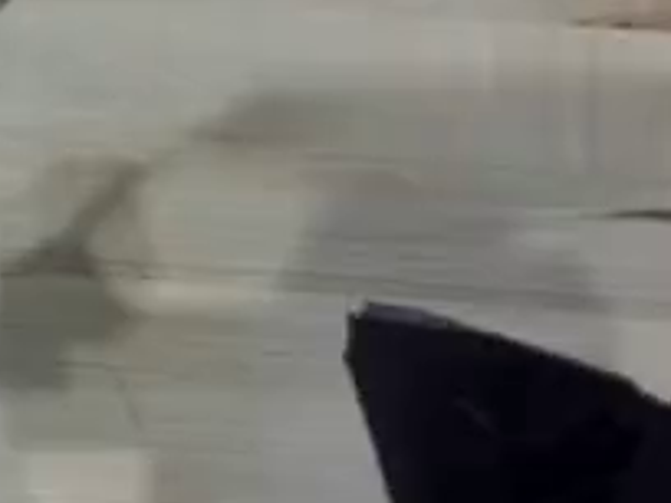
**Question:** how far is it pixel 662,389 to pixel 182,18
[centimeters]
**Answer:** 19.6 cm

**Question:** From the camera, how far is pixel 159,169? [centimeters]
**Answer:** 39.3 cm

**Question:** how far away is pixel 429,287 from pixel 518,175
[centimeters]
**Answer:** 4.6 cm

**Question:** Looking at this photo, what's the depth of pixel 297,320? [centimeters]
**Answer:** 40.2 cm

